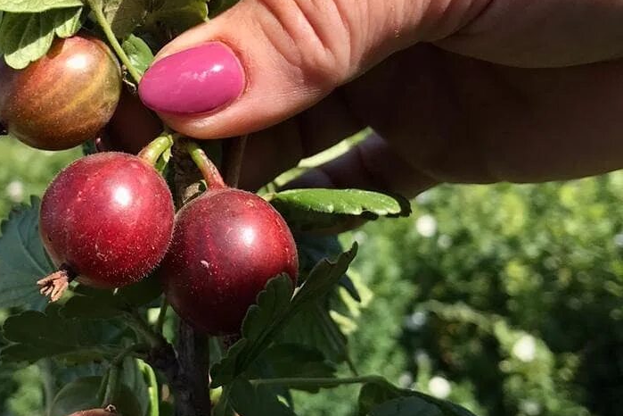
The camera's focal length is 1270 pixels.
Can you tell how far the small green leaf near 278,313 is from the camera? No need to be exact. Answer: 18 cm
